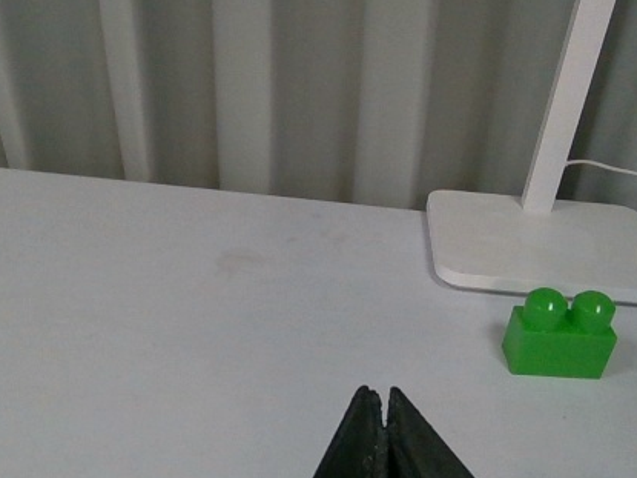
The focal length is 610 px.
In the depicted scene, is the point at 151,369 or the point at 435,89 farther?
the point at 435,89

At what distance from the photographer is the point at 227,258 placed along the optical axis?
0.530 meters

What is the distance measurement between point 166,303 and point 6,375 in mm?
123

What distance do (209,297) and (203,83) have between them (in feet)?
0.969

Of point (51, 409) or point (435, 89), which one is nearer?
point (51, 409)

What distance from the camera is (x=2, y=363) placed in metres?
0.399

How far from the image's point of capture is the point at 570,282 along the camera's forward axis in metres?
0.487

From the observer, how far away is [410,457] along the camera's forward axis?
0.079 metres

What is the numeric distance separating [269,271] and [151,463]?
0.705 ft

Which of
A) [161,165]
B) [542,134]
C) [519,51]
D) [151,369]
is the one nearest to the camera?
[151,369]

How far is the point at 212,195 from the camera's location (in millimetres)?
635

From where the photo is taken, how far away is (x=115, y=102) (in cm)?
66.9

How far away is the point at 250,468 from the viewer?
1.090ft

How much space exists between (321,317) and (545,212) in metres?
0.267

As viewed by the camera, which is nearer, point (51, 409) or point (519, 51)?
point (51, 409)

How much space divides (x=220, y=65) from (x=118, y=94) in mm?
113

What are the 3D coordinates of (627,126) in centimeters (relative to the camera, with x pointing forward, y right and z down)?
(61.1, 30.2, -10.9)

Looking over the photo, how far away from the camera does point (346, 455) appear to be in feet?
0.258

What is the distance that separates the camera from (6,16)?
633 millimetres

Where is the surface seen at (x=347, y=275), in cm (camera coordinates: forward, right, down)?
(51.4, 2.4, 3.1)

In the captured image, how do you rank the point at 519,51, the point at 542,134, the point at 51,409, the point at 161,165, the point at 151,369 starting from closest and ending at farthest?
the point at 51,409 → the point at 151,369 → the point at 542,134 → the point at 519,51 → the point at 161,165

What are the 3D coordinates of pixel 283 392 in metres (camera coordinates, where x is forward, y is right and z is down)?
(0.387, -0.023, 0.099)

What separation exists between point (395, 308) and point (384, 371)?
0.078 m
